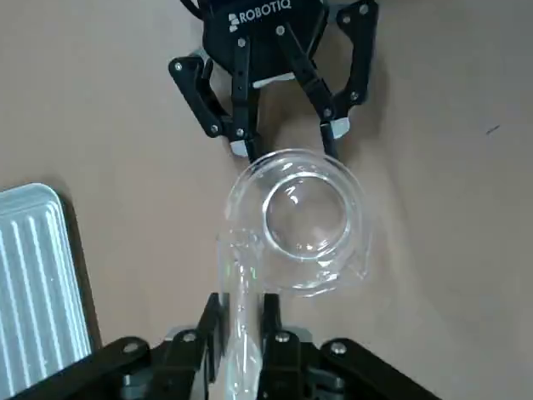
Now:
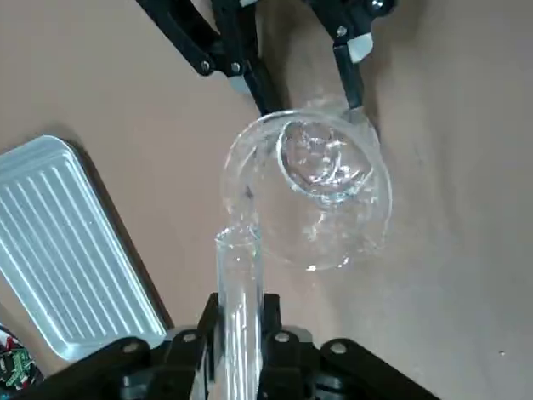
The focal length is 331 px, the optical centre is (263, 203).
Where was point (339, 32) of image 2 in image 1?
[325, 113]
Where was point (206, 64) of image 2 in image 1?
[215, 127]
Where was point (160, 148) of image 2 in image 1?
[149, 206]
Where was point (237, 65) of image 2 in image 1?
[241, 130]
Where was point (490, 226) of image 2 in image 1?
[448, 294]
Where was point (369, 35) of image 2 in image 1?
[347, 118]
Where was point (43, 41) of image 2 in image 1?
[64, 106]
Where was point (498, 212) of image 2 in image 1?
[453, 280]
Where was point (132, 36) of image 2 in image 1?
[147, 110]
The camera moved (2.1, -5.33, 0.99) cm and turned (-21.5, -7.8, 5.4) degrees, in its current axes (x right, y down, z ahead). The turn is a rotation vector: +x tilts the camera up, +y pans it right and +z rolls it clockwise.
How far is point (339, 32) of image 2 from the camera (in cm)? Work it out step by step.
Match in image 1: (325, 113)
Lens distortion: small
Corrected for the turn = (325, 113) rotated by (21.5, 7.8, -5.4) degrees = (374, -61)
Parallax in y = -61 - 32 = -93 px
Pixels from centre = -61 - 203 = -264 px
Depth = (focal length * move down - pixels from centre * move ahead) / parallax = (331 * (-5.33) - (-264) * 0.99) / (-93) = (-1764.23 - (-261.36)) / (-93) = -1502.87 / (-93) = 16.2 cm
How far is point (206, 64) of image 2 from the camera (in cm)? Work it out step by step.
Match in image 1: (215, 127)
Lens distortion: small
Corrected for the turn = (215, 127) rotated by (21.5, 7.8, -5.4) degrees = (242, -18)
Parallax in y = -18 - 64 = -82 px
Pixels from centre = -18 - 203 = -221 px
Depth = (focal length * move down - pixels from centre * move ahead) / parallax = (331 * (-5.33) - (-221) * 0.99) / (-82) = (-1764.23 - (-218.79)) / (-82) = -1545.44 / (-82) = 18.8 cm
